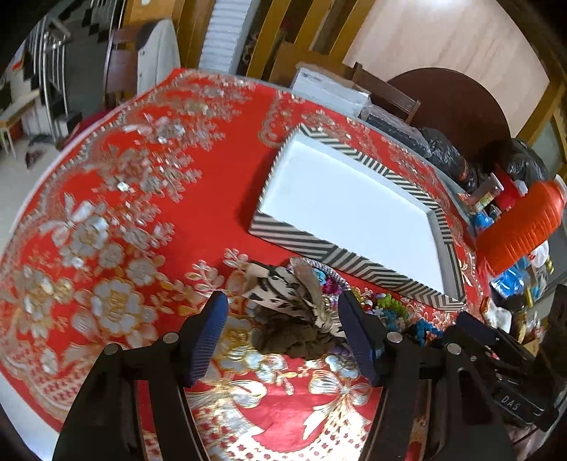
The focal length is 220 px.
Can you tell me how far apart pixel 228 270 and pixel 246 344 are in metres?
0.069

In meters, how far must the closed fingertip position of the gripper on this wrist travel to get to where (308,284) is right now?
0.026

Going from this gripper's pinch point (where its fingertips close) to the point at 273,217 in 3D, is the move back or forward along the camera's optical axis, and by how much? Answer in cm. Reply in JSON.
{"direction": "forward", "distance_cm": 6.2}

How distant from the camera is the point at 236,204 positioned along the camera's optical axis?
239 millimetres

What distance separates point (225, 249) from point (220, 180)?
9.6 cm

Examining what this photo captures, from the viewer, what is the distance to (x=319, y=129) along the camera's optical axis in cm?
42.9

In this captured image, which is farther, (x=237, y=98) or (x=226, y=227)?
(x=237, y=98)

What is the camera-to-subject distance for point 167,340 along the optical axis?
0.070 meters

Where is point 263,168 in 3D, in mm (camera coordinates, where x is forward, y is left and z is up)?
(290, 29, 97)

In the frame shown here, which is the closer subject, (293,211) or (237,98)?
(293,211)

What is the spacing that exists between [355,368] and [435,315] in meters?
0.170

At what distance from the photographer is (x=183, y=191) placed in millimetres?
224

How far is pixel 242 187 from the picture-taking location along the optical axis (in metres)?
0.256

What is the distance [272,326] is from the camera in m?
0.158

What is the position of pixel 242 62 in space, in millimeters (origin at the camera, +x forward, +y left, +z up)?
(924, 235, 995)

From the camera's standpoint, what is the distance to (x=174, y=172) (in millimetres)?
235

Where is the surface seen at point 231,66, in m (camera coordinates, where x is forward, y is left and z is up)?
(0.862, 0.274, 0.907)

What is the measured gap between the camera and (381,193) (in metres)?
0.356

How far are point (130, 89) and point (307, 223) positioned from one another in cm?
120.2

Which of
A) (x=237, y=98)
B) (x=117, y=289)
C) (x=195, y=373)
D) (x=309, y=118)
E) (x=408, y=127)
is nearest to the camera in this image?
(x=195, y=373)

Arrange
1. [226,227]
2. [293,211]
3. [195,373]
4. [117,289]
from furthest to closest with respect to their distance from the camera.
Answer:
1. [293,211]
2. [226,227]
3. [117,289]
4. [195,373]

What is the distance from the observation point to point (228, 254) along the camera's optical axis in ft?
0.662

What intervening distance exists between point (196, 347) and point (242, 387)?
10.1 cm

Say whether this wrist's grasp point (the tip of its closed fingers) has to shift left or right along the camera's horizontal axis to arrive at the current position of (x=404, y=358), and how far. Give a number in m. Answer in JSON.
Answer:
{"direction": "right", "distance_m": 0.043}

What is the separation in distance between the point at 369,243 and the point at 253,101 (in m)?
0.391

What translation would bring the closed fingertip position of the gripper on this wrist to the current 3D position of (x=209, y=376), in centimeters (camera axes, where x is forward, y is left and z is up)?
(0.6, 5.7, -7.1)

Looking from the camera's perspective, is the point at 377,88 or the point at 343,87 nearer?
the point at 343,87
